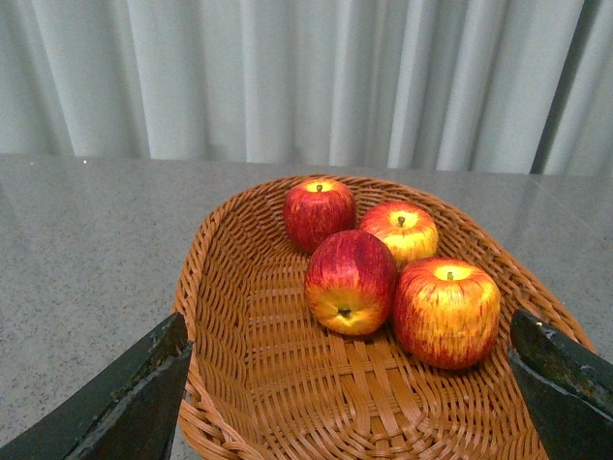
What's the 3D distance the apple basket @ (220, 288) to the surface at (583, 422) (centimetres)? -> 24.9 cm
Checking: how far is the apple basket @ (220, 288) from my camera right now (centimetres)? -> 29.2 cm
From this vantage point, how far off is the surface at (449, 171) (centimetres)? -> 64.6 cm
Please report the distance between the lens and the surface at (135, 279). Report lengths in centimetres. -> 36.5 cm
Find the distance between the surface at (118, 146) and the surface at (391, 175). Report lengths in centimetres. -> 47.4 cm
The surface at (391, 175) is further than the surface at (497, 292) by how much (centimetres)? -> 39.1 cm
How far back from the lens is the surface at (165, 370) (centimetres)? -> 8.3 cm
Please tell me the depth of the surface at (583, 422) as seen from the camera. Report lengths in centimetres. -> 7.3 cm
